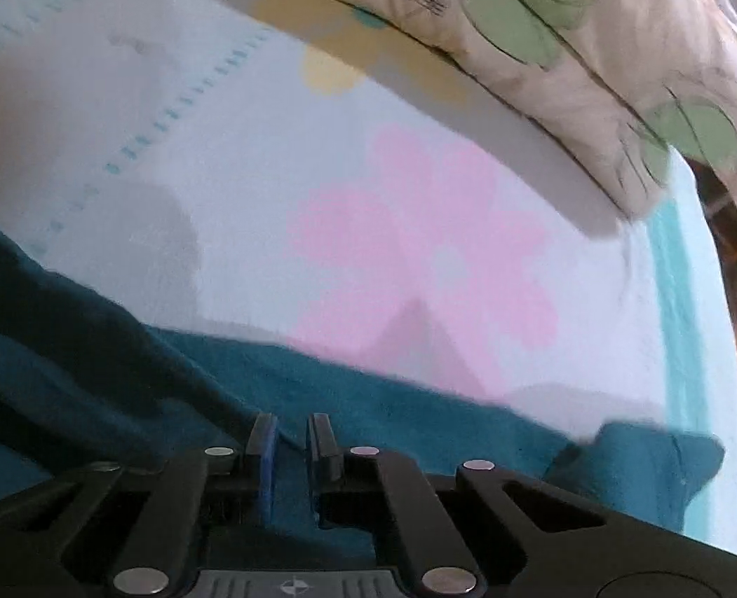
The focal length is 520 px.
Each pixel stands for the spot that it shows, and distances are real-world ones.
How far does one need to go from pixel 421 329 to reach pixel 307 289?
0.082 meters

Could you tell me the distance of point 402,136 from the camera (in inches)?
16.76

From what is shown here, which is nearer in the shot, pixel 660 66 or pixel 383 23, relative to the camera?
pixel 660 66

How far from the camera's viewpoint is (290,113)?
0.374m

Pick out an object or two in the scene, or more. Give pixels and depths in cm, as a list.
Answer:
- bed [228, 134]: 33.5 cm

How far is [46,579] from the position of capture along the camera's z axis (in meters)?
0.050

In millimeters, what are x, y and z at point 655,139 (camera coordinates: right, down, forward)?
(332, -178, 504)

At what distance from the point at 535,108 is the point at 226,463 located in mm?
530

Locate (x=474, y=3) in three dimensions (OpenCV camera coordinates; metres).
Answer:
(0.113, -0.287, 0.441)

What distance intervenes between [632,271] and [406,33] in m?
0.363

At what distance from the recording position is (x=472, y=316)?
0.369 meters

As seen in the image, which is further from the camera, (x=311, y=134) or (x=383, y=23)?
(x=383, y=23)

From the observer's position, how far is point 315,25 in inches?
17.69

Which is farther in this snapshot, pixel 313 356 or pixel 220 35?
pixel 220 35

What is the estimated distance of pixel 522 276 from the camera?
0.420 m

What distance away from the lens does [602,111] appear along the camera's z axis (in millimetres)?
492

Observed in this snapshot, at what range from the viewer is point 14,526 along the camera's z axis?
6.3 cm

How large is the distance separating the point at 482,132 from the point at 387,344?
0.920ft
